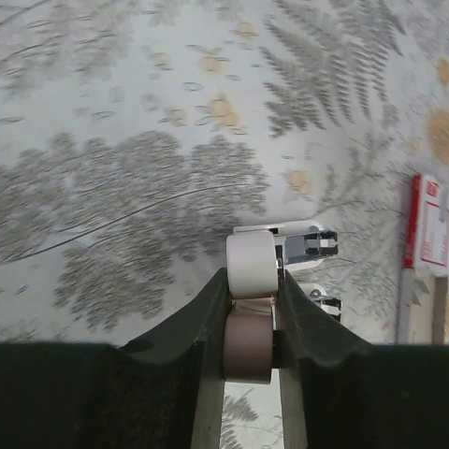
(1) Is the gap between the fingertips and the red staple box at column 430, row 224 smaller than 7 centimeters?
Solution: no
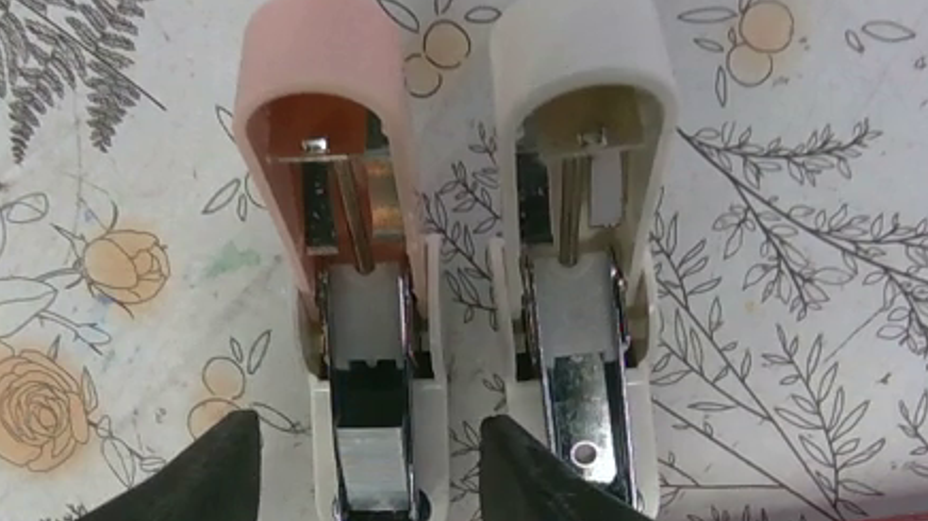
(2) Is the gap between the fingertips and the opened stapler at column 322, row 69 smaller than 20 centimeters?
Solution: yes
